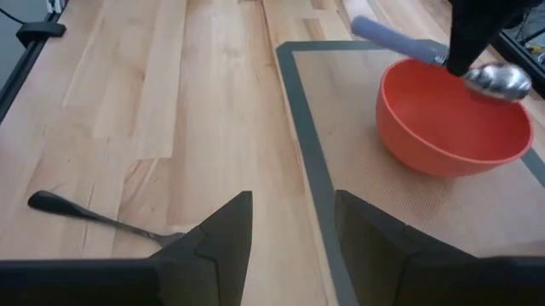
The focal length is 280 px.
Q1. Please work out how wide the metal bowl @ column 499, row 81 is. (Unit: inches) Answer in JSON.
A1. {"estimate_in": 1.3}

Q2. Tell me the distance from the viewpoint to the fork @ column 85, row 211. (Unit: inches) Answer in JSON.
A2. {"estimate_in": 10.3}

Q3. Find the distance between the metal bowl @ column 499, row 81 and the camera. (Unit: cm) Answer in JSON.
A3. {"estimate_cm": 23.9}

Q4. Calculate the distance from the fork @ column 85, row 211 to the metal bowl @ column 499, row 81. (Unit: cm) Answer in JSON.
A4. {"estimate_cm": 39.6}

